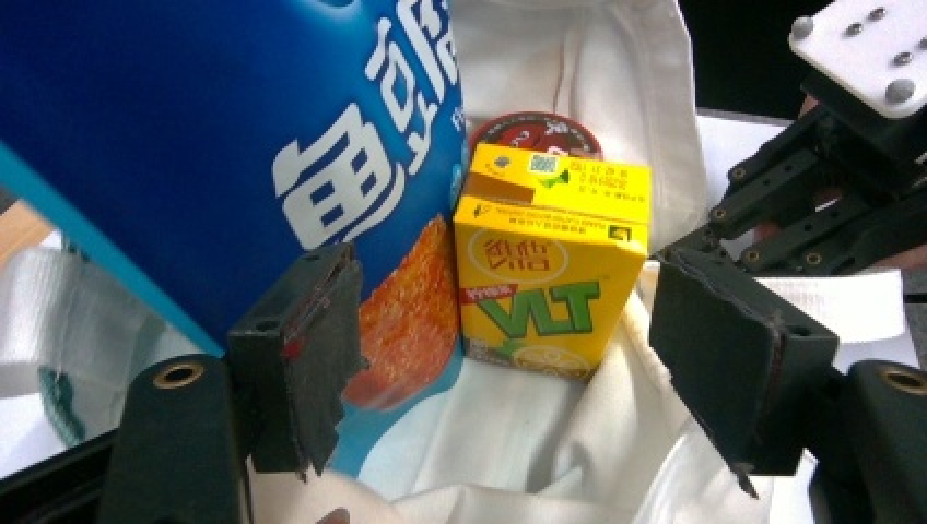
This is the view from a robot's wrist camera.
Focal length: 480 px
Prompt: To grasp the yellow Vita lemon tea carton, what opening width is needed in cm? Just the number.
Response: 6.1

